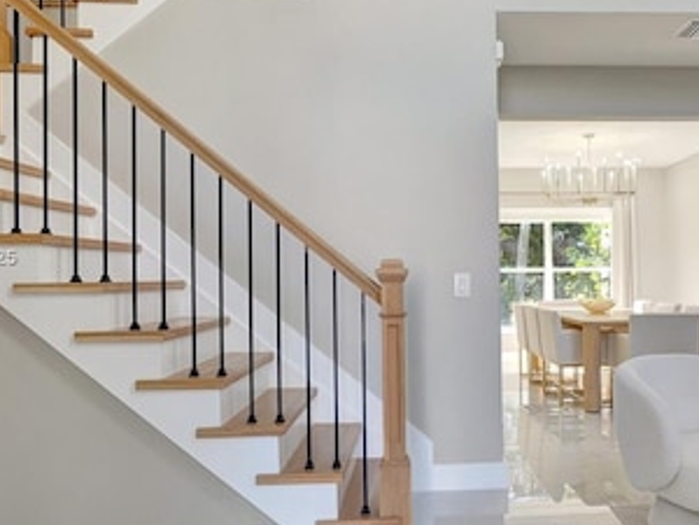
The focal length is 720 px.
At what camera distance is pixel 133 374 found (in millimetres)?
3059

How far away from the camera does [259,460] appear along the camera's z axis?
119 inches

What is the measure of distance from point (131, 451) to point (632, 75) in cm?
407

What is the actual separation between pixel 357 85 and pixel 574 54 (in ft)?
5.53

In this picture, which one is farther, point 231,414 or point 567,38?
point 567,38

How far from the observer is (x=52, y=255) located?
322 cm

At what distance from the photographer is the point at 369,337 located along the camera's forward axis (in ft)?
13.1

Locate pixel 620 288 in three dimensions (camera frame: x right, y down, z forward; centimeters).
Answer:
(375, 36, 949)

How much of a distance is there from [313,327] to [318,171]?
2.80 ft

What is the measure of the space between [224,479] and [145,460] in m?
0.34

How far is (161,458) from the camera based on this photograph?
10.2 feet

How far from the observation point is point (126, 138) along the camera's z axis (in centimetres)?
414

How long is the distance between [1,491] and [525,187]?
7.79m

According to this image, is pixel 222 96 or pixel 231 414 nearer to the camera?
pixel 231 414

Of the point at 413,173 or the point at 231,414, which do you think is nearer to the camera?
the point at 231,414

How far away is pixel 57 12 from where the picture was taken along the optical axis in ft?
16.0

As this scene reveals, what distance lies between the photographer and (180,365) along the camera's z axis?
10.9ft

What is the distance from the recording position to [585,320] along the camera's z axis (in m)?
5.66

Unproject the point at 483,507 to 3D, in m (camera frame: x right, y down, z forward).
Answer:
(0.68, 1.23, 3.58)

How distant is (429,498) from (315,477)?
1.05 metres

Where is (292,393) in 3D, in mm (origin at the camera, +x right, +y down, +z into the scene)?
(-271, 670, 3802)
